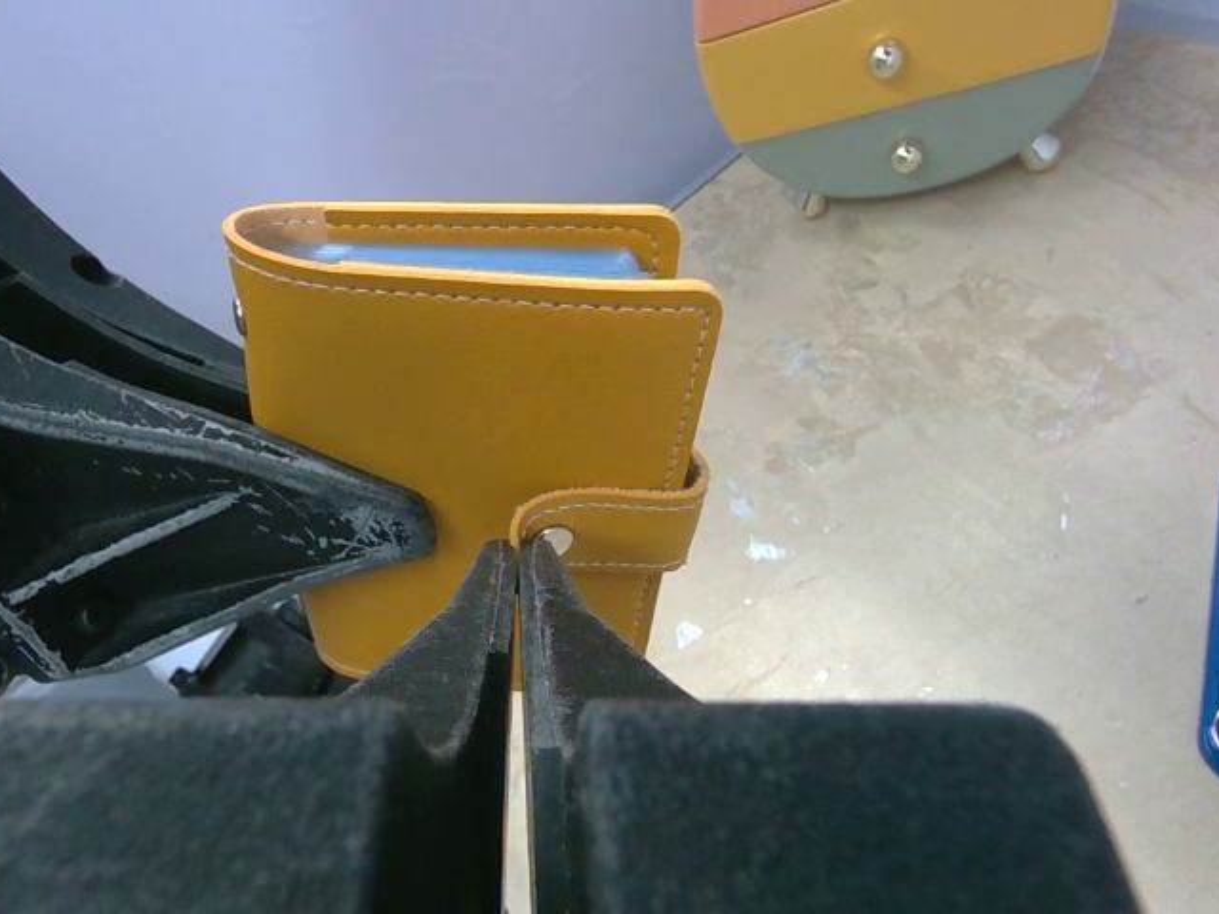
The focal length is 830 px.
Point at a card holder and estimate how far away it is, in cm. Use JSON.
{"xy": [501, 389], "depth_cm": 13.3}
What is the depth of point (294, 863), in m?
0.031
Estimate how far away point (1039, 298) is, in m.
0.510
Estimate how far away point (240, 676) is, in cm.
48.1
